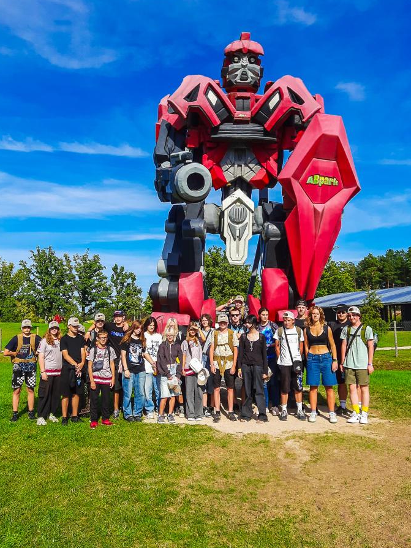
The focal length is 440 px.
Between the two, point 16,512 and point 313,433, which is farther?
point 313,433

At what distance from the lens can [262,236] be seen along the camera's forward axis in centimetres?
843

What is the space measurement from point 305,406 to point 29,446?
4.27 metres

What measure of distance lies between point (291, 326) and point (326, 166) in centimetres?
318

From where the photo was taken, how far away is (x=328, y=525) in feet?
10.9

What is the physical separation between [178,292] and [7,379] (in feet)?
17.8

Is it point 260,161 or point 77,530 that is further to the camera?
point 260,161

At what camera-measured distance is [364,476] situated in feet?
13.9

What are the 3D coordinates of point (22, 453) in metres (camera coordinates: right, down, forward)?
(-2.01, 1.98, 4.85)

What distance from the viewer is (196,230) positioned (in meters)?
7.98

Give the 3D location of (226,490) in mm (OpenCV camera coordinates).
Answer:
(188, 1944, 3956)

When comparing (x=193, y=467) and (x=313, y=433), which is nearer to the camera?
(x=193, y=467)

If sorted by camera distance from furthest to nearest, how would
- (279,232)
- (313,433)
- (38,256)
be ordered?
(38,256), (279,232), (313,433)

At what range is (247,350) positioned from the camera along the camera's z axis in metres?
6.12

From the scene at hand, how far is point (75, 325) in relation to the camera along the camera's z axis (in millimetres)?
6118

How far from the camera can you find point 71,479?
4140 mm

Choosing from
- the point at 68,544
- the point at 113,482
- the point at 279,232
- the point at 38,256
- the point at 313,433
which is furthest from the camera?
the point at 38,256

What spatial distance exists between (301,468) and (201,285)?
418cm

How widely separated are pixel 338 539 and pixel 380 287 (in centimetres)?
5562

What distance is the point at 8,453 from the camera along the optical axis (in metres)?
4.89

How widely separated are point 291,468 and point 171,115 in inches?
270

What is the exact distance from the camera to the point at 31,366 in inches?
245

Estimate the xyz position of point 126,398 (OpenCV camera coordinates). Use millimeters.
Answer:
(-1104, 1742, 6135)
